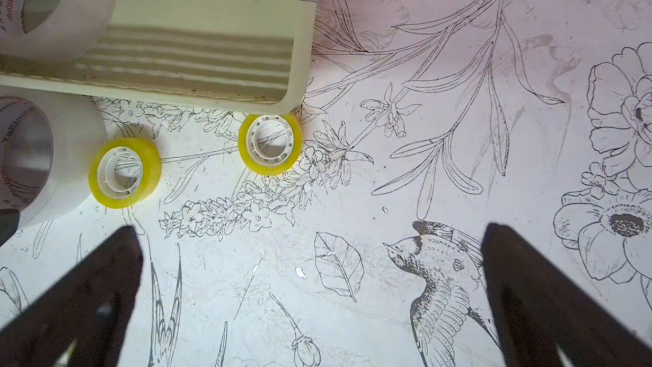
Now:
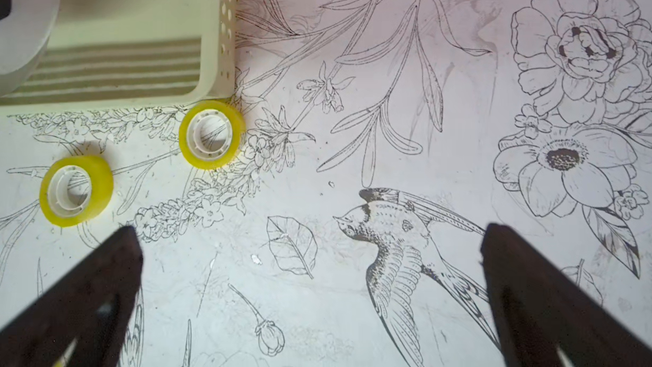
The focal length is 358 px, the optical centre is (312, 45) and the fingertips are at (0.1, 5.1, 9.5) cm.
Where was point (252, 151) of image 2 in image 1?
[307, 163]
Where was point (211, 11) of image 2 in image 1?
[306, 23]
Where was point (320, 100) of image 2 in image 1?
[383, 123]
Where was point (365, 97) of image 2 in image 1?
[429, 127]
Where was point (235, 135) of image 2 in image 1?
[295, 145]
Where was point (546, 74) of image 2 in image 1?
[620, 135]
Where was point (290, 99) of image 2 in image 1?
[351, 116]
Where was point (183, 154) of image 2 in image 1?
[240, 155]
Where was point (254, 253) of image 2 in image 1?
[299, 266]
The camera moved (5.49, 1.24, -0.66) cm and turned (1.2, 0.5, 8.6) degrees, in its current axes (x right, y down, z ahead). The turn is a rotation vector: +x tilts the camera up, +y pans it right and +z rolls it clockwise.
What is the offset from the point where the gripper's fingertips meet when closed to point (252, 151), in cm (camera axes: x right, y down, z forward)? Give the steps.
Same point in image 1: (307, 163)
Lens distortion: small
Without the rotation = (307, 163) rotated by (-1.2, -0.5, -8.6) degrees = (322, 171)
Disparity in x = 322 - 252 = 70 px
Pixels from centre = 322 - 312 = 10 px
Depth = (focal length · move right - pixels from centre · move ahead) / disparity = (358 · 5.49 - 10 · (-0.66)) / 70 = (1965.42 - (-6.6)) / 70 = 1972.02 / 70 = 28.2 cm
Right of the camera ≈ -4.8 cm
Down from the camera ≈ 7.8 cm
From the fingertips = (right, down, depth) - fingertips = (-4.8, 7.8, 28.2) - (0.1, 5.1, 9.5) = (-4.9, 2.7, 18.7) cm
Between the fingers? no
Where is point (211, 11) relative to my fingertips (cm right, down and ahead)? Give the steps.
Same point in image 1: (306, 23)
Lens distortion: small
Without the rotation = (306, 23) rotated by (-1.2, -0.5, -8.6) degrees = (300, 32)
Disparity in x = 300 - 211 = 89 px
Pixels from centre = 300 - 312 = -12 px
Depth = (focal length · move right - pixels from centre · move ahead) / disparity = (358 · 5.49 - (-12) · (-0.66)) / 89 = (1965.42 - 7.92) / 89 = 1957.5 / 89 = 22.0 cm
Right of the camera ≈ -6.2 cm
Down from the camera ≈ -1.9 cm
From the fingertips = (right, down, depth) - fingertips = (-6.2, -1.9, 22.0) - (0.1, 5.1, 9.5) = (-6.3, -7.0, 12.5) cm
Between the fingers? no
